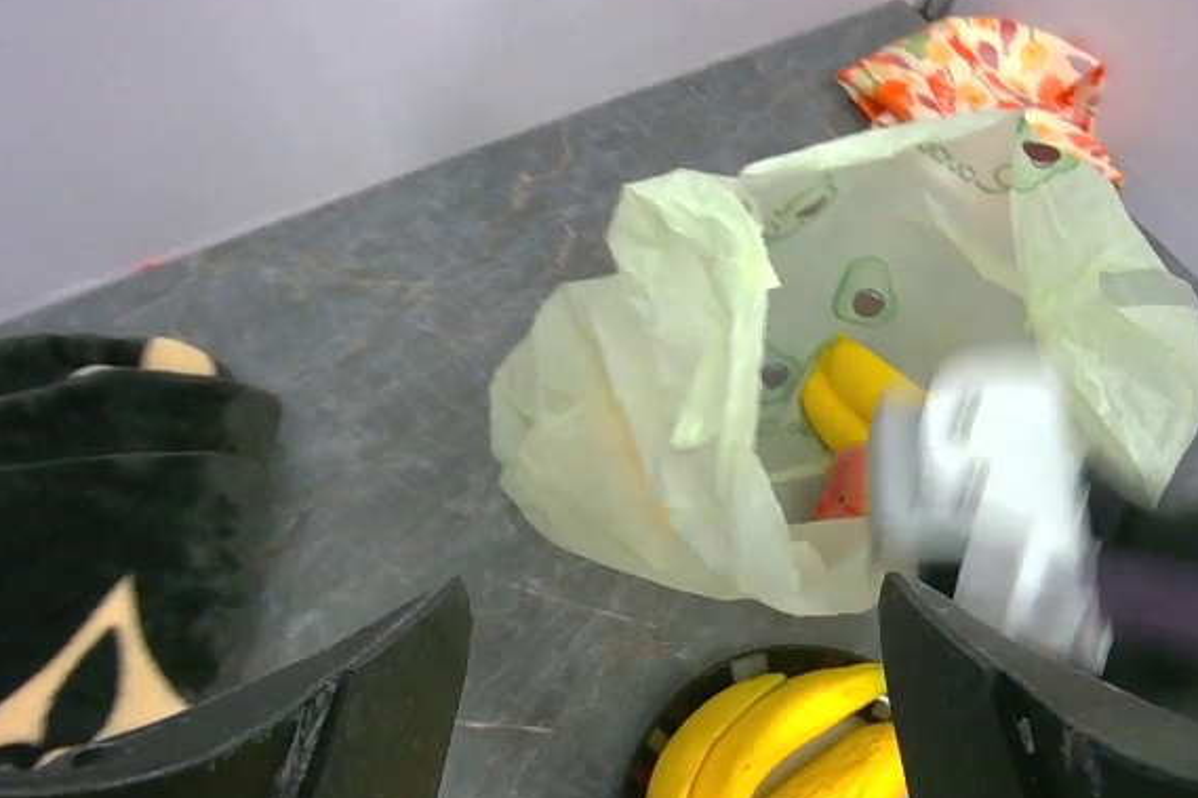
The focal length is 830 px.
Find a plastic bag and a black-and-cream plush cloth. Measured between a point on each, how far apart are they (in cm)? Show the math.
Plastic bag: at (727, 285), depth ≈ 28.6 cm
Black-and-cream plush cloth: at (133, 447), depth ≈ 41.0 cm
Offset in the image plane ≈ 29.5 cm
Depth offset = 41.0 − 28.6 = 12.4 cm
Straight-line distance = √(offset in the image plane² + depth offset²) = √(29.5² + 12.4²) = 32.0 cm
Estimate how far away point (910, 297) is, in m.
0.56
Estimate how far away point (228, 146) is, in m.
0.53
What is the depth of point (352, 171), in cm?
60.1
